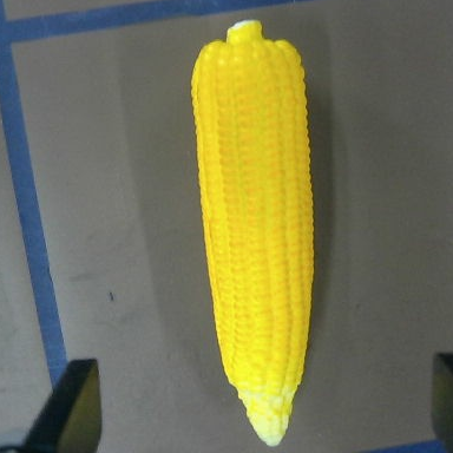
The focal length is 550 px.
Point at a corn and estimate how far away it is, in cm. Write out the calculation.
Location: (255, 229)
Opposite edges: (204, 237), (312, 228)
Span in the image = √((312 − 204)² + (237 − 228)²) = 108 px
True span ≈ 4.6 cm
Depth = focal length × true span ÷ span in the image = 550 × 4.6 ÷ 108 = 23.4 cm
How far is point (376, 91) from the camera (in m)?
0.258
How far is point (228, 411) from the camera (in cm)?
27.7
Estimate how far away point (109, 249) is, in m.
0.263
